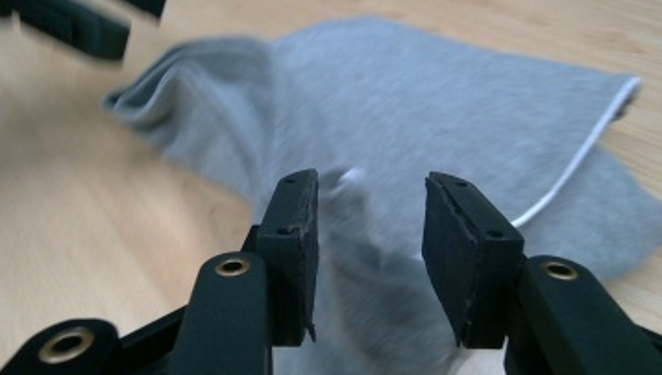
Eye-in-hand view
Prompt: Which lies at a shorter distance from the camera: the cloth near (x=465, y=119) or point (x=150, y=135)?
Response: The cloth near (x=465, y=119)

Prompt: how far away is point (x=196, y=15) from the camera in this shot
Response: 372mm

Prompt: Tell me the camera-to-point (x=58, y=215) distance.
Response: 226mm

